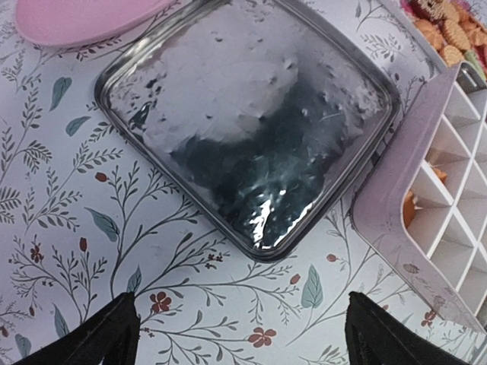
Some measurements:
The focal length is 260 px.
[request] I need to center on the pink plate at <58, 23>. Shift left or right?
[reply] Left
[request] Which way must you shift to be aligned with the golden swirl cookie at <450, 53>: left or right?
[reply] Right
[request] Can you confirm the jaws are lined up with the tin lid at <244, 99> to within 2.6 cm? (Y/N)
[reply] N
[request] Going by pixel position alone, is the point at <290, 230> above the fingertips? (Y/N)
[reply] Y
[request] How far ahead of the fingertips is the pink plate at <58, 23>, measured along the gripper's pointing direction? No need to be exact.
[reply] 15 cm
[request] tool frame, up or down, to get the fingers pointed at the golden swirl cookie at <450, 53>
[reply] Up
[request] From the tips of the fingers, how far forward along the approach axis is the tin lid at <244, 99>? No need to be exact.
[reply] 13 cm
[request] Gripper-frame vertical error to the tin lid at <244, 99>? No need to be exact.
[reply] Up by 6 cm
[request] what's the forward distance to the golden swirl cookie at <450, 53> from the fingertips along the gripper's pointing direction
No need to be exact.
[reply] 18 cm
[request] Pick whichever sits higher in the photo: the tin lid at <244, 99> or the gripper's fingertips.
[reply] The tin lid at <244, 99>
